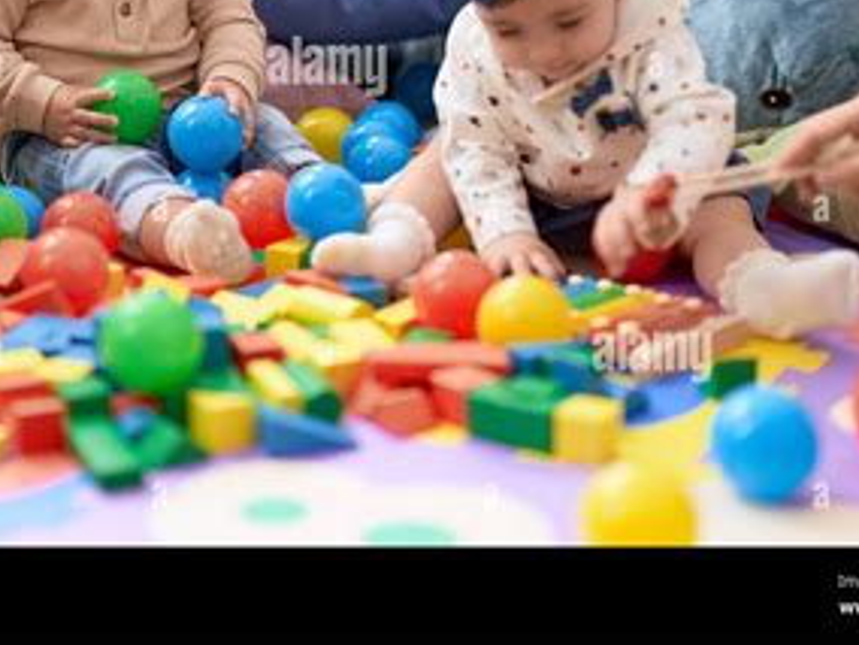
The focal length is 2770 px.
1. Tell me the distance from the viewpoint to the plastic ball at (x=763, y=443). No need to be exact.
5 feet
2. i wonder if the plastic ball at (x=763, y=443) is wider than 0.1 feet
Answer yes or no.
Yes
